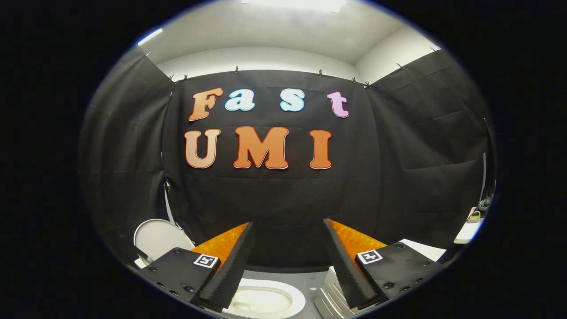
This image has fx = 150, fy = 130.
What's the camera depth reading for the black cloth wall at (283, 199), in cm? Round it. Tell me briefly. About 98 centimeters.
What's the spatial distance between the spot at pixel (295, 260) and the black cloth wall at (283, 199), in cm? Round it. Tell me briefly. 70 centimeters
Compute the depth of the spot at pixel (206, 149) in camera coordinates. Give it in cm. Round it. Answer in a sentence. It's roughly 95 centimeters from the lens.
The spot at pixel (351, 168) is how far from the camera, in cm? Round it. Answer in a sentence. The spot at pixel (351, 168) sits about 105 centimeters away.
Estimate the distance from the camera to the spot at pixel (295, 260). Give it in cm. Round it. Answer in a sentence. I'd estimate 101 centimeters.
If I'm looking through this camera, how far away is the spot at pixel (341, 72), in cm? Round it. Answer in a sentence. It's 191 centimeters away.
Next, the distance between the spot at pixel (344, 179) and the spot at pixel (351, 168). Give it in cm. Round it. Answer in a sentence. It comes to 12 centimeters.
